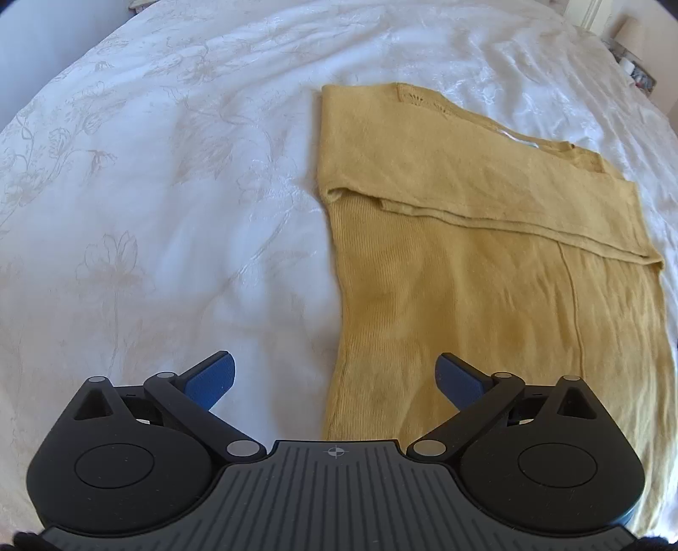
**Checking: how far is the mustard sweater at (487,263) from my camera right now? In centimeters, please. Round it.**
Approximately 22 cm.

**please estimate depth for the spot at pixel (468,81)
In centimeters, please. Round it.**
Approximately 32 cm.

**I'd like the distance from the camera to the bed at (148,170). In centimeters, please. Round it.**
Approximately 22 cm.

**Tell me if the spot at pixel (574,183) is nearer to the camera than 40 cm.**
Yes.

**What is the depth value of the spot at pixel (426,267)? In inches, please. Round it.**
Approximately 8 in.

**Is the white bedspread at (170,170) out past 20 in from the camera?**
No.

